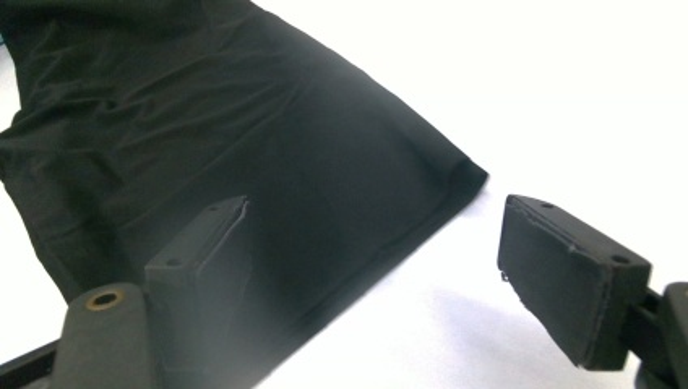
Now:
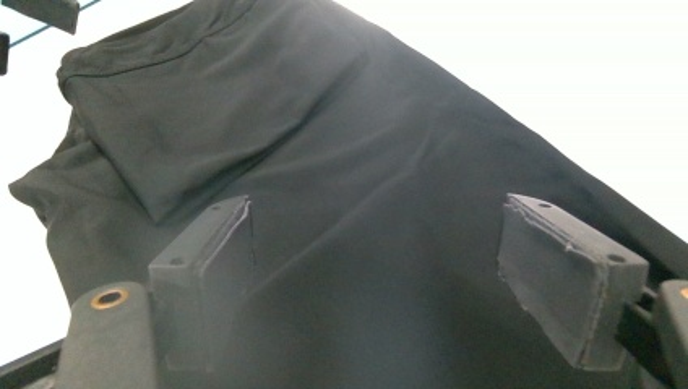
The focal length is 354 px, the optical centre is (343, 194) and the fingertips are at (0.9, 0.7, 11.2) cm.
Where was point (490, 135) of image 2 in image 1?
[354, 96]
